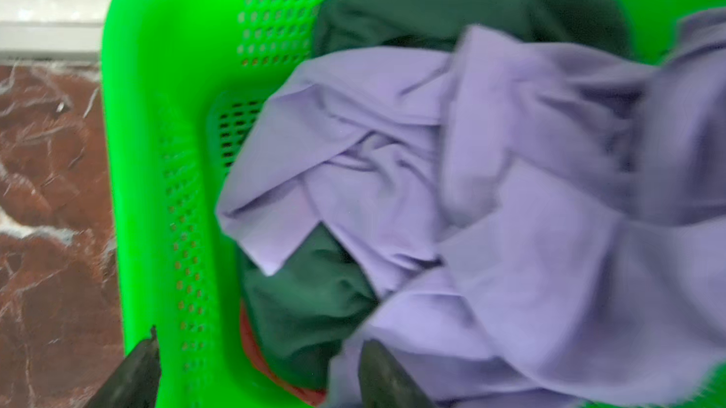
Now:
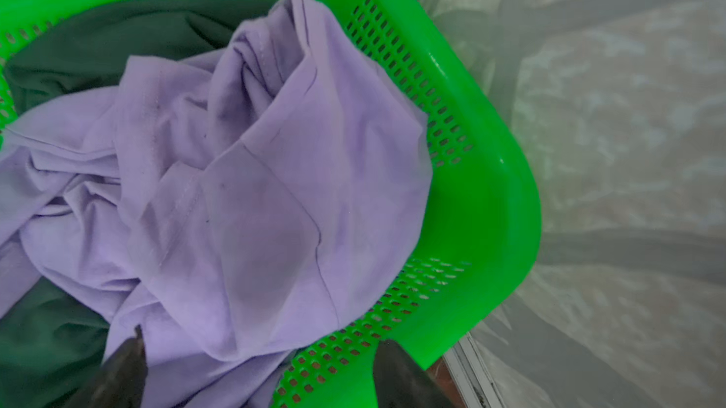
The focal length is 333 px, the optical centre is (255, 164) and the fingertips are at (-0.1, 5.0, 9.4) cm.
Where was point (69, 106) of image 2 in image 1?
[392, 59]
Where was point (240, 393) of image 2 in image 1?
out of view
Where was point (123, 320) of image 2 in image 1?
[406, 300]
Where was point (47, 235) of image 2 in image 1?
[339, 185]
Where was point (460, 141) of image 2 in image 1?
out of view
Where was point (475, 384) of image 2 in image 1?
out of view
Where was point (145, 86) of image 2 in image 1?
[490, 63]
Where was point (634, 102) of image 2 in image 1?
out of view
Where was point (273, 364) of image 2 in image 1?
[567, 407]
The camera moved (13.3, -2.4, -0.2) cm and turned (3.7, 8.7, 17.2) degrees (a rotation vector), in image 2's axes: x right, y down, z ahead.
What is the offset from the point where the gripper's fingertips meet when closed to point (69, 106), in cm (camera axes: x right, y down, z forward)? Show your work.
Same point in image 1: (392, 59)
Lens distortion: small
Corrected for the turn = (392, 59) rotated by (-3.7, -8.7, -17.2) degrees = (303, 60)
Parallax in x = 303 - 69 = 234 px
Pixels from centre = 303 - 255 = 48 px
Depth = (focal length * move right - pixels from centre * move ahead) / parallax = (333 * 13.3 - 48 * (-0.2)) / 234 = (4428.9 - (-9.6)) / 234 = 4438.5 / 234 = 19.0 cm
Right of the camera ~ -10.6 cm
Down from the camera ~ -3.1 cm
Offset = (right, down, depth) - fingertips = (-10.6, -3.1, 19.0) - (-0.1, 5.0, 9.4) = (-10.5, -8.1, 9.6) cm
Between the fingers? no
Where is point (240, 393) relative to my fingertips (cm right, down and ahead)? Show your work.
Same point in image 1: out of view, so can't triangulate
Depth by eye ~ 16.2 cm
Right of the camera ~ -0.7 cm
Down from the camera ~ 10.4 cm
Offset = (right, down, depth) - fingertips = (-0.7, 10.4, 16.2) - (-0.1, 5.0, 9.4) = (-0.6, 5.4, 6.8) cm
Between the fingers? no
